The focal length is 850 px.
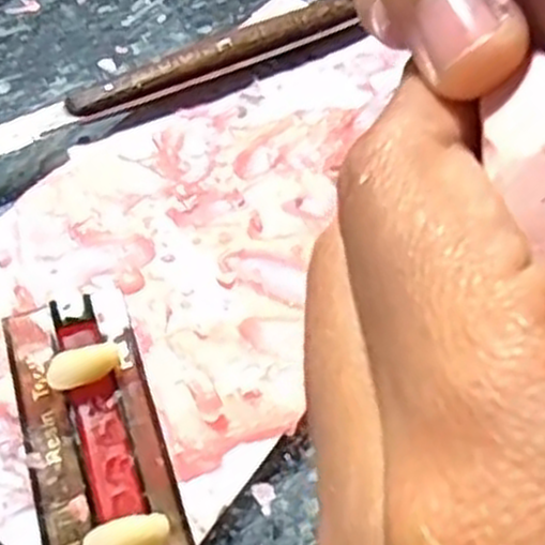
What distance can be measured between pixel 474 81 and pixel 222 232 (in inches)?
3.63

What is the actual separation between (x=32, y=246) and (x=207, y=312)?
40 mm

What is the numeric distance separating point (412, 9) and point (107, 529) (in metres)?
0.088

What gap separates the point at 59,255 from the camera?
17.3 centimetres

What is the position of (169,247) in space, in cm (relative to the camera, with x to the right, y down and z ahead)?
(-2.1, -0.5, 17.4)

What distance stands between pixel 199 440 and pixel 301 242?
46 mm

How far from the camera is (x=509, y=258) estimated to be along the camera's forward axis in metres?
0.073

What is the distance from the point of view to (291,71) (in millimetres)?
208

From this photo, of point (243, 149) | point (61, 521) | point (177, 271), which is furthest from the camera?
point (243, 149)

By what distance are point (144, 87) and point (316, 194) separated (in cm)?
4.8

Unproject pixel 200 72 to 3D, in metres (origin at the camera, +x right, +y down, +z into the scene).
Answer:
(-0.017, -0.047, 0.198)

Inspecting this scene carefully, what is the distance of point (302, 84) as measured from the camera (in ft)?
0.675

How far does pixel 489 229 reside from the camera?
0.077 metres

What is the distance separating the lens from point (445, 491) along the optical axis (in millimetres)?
61

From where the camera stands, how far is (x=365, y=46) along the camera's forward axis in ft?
0.697

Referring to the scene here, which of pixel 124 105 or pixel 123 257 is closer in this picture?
pixel 123 257

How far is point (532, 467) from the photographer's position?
2.33 inches

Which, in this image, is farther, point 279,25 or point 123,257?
point 279,25

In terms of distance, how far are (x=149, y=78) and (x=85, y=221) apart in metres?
0.040

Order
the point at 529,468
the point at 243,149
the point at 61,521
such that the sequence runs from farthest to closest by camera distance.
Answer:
1. the point at 243,149
2. the point at 61,521
3. the point at 529,468

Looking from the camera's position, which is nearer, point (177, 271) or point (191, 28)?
point (177, 271)

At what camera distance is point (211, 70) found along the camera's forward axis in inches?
7.85

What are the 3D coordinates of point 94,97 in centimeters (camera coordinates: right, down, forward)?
(-4.1, -4.0, 19.3)
